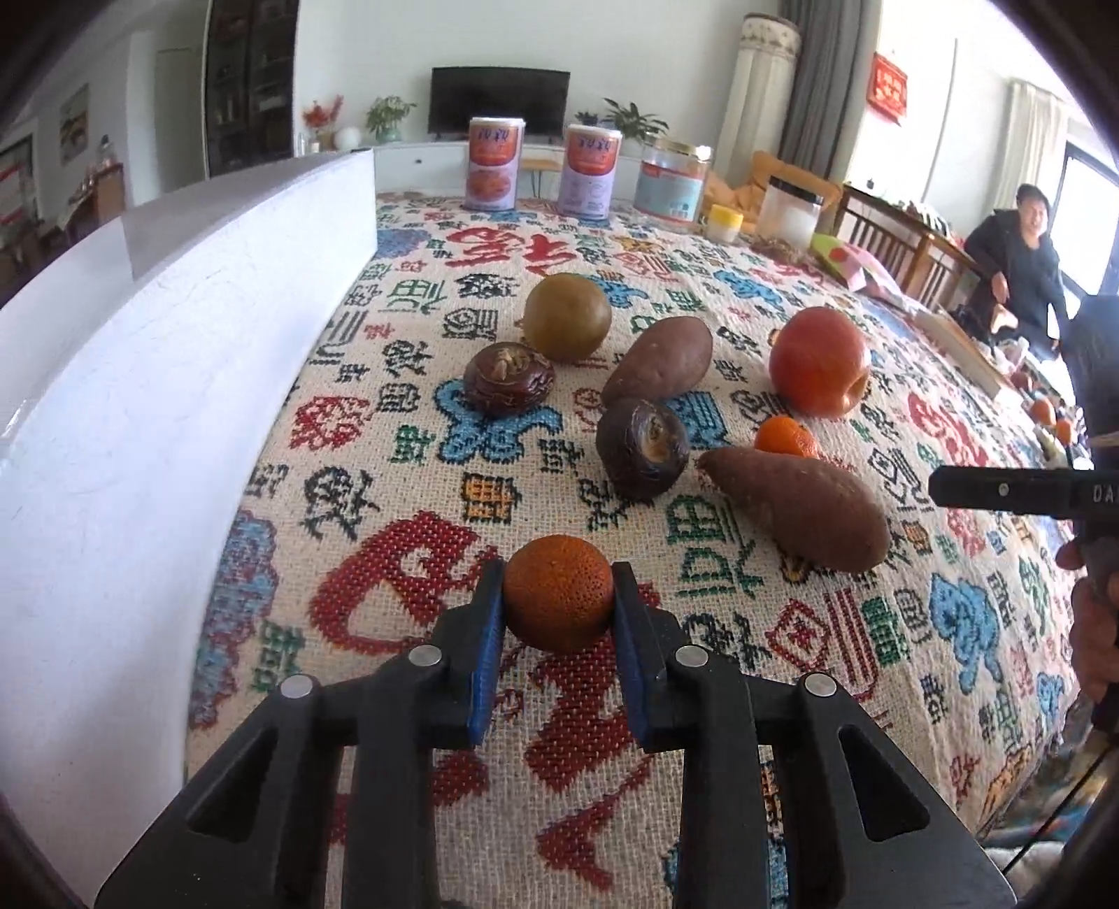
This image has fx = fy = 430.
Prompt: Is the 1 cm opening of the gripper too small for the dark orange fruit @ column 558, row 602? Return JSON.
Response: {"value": true}

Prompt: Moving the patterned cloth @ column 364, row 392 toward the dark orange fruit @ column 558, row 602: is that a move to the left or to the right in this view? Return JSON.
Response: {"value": "right"}

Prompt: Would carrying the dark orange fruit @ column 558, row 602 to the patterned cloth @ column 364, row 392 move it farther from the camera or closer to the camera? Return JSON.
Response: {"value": "farther"}

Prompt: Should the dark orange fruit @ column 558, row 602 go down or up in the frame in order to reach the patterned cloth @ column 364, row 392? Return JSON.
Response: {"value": "up"}

